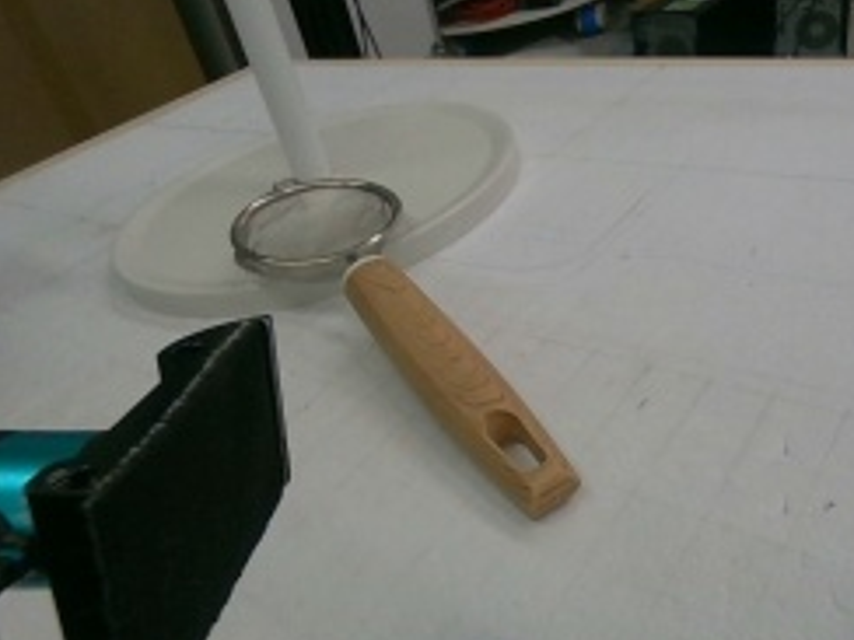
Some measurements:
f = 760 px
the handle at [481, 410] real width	0.021 m
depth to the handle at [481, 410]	0.204 m
